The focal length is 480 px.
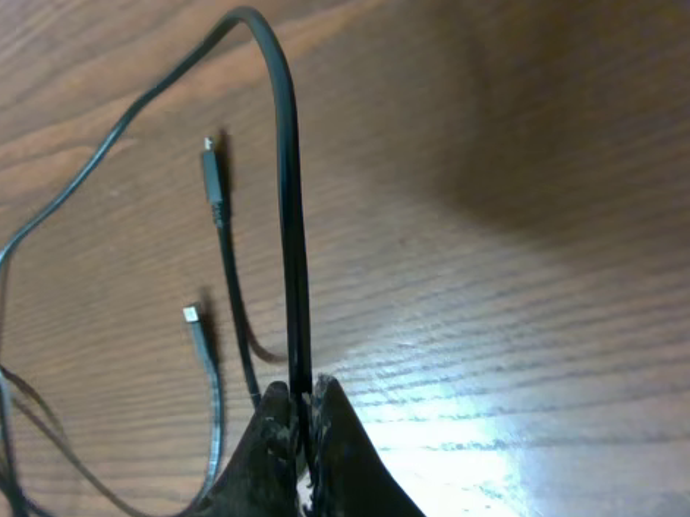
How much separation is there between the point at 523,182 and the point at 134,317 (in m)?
0.181

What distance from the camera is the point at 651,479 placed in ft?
0.530

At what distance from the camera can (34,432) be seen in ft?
0.823

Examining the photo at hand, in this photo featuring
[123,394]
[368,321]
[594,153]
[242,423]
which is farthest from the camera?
[123,394]

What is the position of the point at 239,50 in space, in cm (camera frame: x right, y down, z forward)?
(-4.5, -8.9, 19.8)

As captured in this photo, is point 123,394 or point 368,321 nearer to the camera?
point 368,321

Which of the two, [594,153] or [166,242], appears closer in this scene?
[594,153]

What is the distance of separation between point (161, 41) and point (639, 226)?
0.669 feet

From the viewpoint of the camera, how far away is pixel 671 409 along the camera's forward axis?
159mm

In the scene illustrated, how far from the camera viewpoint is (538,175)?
0.167 m

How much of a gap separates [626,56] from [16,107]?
11.04 inches

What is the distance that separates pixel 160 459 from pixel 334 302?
12.2cm

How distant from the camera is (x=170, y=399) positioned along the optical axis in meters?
0.220

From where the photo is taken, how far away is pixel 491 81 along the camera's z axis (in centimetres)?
16.9

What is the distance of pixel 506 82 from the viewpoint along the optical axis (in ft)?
0.550

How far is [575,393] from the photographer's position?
0.167 meters

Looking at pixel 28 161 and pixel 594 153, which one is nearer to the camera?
pixel 594 153

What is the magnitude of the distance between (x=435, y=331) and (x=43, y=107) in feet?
0.746

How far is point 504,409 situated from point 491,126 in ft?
0.324

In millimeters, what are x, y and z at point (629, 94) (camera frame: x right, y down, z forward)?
(88, -51, 157)

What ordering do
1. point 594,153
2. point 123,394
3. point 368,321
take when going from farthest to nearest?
point 123,394, point 368,321, point 594,153

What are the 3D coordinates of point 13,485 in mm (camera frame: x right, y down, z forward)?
(-195, 134, 259)

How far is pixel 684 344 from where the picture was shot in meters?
0.157
